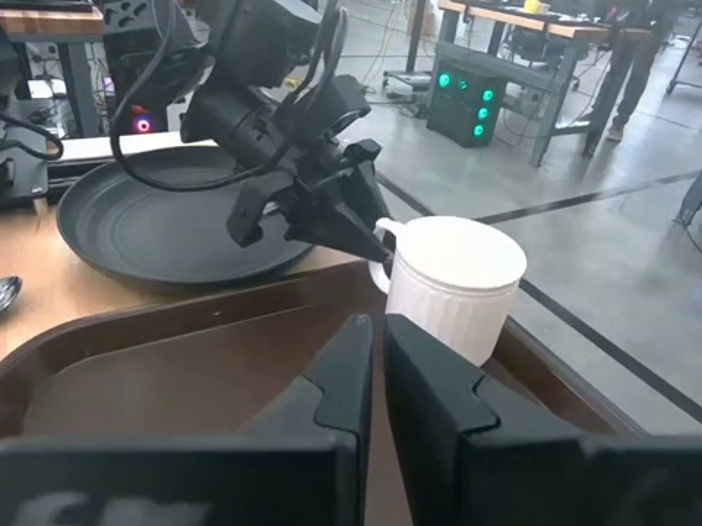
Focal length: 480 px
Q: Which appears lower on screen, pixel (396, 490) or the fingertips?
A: pixel (396, 490)
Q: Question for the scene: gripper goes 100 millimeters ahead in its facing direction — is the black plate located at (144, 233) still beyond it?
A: yes
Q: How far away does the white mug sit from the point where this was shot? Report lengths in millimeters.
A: 309 millimeters
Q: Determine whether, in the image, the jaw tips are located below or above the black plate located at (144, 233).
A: below
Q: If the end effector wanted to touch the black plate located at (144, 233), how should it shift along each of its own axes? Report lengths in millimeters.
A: left by 200 millimeters, down by 81 millimeters, forward by 346 millimeters
